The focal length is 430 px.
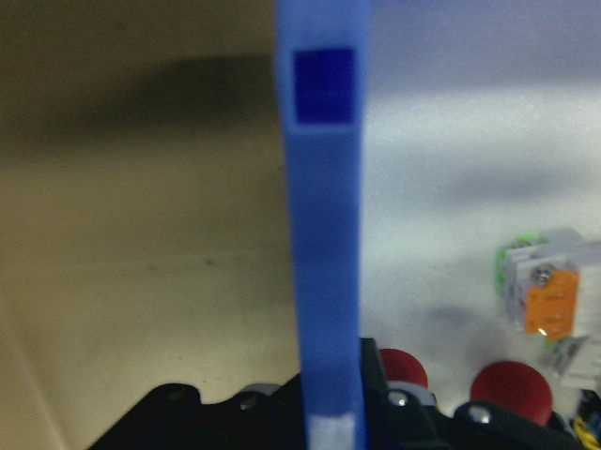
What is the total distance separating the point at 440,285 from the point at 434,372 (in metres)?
0.051

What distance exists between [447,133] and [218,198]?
136 millimetres

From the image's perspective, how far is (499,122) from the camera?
0.580ft

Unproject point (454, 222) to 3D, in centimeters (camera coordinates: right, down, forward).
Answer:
(6.6, -0.1, 19.1)

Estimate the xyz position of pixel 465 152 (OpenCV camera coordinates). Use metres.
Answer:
(0.067, -0.031, 0.181)

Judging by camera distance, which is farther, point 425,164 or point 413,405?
point 425,164

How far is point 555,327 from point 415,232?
0.230ft

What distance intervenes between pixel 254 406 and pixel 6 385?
0.888ft

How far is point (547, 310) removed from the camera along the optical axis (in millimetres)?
181

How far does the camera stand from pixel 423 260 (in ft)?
0.651

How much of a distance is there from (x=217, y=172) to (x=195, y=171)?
0.012 m

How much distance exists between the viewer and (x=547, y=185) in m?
0.184

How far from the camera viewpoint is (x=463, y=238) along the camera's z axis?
193 millimetres

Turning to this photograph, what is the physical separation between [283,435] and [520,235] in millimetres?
141

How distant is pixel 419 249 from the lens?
0.646 feet

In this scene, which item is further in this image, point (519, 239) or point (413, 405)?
point (519, 239)

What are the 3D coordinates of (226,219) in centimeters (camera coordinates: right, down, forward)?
(-4.7, -0.3, 26.2)

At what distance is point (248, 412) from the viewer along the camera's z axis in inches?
4.19

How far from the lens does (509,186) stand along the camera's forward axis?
18.4 cm

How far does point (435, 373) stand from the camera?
22.2cm
